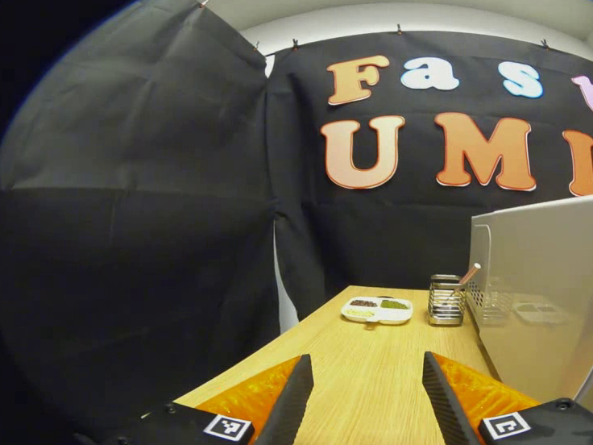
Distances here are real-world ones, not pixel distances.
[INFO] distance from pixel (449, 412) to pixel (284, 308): 111 centimeters.
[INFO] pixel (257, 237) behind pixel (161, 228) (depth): 35 centimeters.
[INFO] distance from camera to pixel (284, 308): 110 centimeters.
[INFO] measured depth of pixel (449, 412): 6 centimeters.
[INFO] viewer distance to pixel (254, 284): 96 centimeters.
